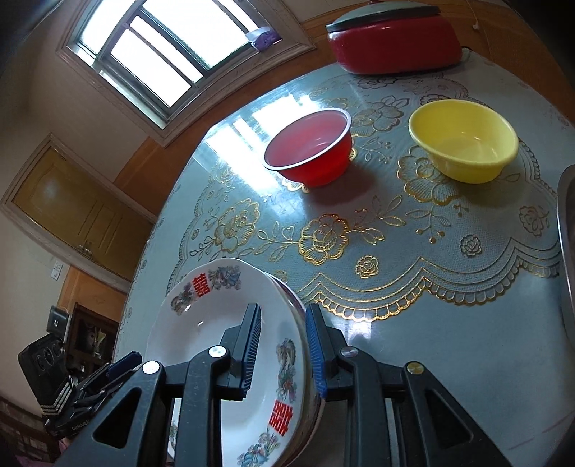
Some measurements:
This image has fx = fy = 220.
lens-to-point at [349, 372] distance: 2.8 inches.
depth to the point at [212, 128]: 30.3 inches.
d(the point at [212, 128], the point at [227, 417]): 36.6 inches.
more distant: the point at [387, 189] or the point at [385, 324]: The point at [387, 189].
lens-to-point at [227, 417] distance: 5.9 inches.
